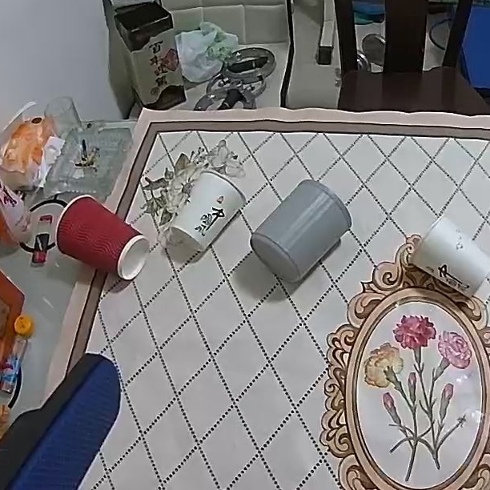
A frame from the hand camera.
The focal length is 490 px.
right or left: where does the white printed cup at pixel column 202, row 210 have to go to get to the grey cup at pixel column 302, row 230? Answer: right
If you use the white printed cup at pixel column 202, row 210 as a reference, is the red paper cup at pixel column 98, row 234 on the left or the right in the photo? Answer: left
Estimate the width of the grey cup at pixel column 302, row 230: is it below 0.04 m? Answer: nope
